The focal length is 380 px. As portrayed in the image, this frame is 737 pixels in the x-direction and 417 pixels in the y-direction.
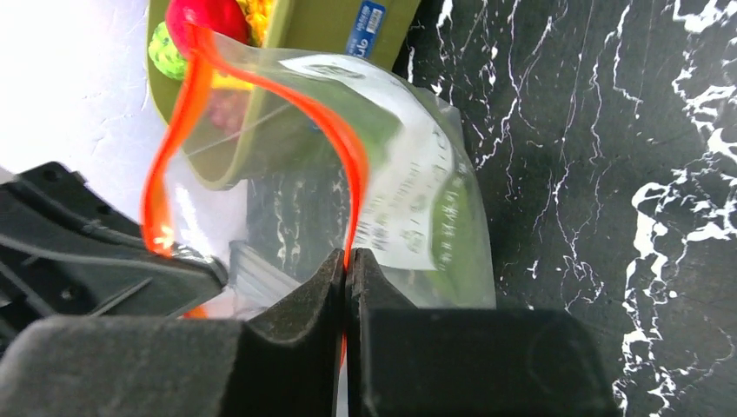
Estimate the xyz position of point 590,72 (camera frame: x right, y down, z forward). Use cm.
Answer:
(15.8, -10.0, 26.6)

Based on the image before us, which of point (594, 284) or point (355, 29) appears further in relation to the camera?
point (355, 29)

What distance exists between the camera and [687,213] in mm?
236

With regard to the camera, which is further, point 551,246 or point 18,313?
point 551,246

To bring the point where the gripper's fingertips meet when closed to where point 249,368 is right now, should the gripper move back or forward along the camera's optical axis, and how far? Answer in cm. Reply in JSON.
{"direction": "back", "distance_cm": 10.8}

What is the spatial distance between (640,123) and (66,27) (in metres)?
0.636

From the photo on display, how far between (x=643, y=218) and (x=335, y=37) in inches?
10.14

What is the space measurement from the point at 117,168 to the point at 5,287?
0.440 metres

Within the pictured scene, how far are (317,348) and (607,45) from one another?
290 millimetres

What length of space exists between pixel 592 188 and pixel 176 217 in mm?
272

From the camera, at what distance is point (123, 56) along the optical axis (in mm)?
523

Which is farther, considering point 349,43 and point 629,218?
point 349,43

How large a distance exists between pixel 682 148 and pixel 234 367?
29.4 centimetres

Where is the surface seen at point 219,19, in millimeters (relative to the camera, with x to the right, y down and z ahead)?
(-140, -180, 350)

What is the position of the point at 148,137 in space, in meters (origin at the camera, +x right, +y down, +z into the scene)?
(-0.336, -0.114, 0.569)

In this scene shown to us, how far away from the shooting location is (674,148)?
0.237 m

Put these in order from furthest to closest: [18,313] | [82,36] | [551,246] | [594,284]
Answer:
[82,36] → [551,246] → [594,284] → [18,313]

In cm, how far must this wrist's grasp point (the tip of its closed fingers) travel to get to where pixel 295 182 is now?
4.5

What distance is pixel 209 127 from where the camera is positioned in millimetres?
159

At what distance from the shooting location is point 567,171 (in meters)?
0.285

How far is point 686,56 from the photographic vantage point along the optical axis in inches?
9.01

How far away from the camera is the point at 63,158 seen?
50.6 centimetres

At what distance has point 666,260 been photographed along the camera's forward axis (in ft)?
0.806

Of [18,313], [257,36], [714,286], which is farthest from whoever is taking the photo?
[257,36]

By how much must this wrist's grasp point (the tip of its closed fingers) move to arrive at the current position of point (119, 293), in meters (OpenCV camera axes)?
(-0.118, 0.024, 0.039)

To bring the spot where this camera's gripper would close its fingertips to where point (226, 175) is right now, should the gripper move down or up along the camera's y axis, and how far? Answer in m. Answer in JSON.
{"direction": "up", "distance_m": 0.034}

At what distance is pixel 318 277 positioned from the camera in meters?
0.113
